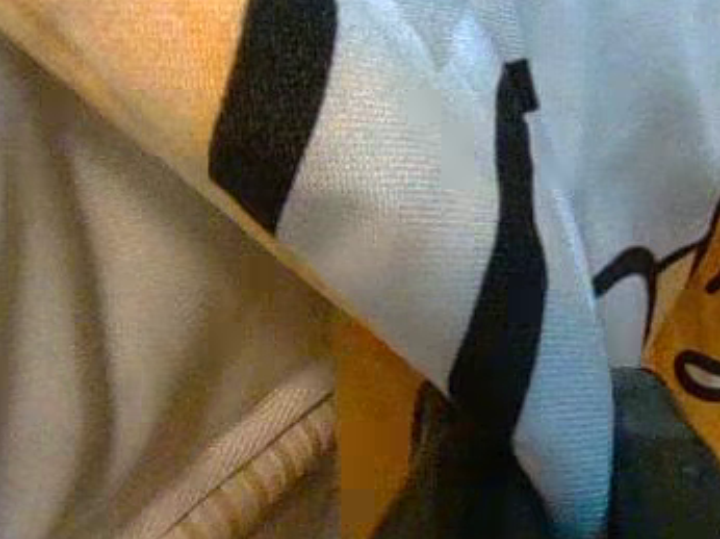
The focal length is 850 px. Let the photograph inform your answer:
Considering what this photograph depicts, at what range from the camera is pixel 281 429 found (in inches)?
4.93

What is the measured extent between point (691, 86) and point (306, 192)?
79 mm

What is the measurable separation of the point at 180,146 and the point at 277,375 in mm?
64

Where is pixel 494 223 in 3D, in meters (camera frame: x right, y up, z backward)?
(0.010, 0.003, -0.062)

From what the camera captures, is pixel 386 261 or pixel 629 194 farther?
pixel 629 194

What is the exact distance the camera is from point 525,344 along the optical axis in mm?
63

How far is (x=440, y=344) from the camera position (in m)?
0.06

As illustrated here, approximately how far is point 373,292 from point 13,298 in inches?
1.78

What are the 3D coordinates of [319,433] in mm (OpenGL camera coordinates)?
(-6, -24, -126)

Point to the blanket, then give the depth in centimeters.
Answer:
(535, 240), 6.3 centimeters

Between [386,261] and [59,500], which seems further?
[59,500]

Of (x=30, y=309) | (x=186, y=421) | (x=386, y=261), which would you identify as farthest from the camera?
(x=186, y=421)

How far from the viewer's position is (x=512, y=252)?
6.2 cm

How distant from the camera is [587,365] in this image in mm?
65

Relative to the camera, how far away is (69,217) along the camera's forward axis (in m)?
0.09

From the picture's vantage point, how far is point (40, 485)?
103 millimetres

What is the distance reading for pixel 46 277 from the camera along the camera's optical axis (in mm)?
94

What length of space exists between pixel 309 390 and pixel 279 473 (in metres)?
0.01
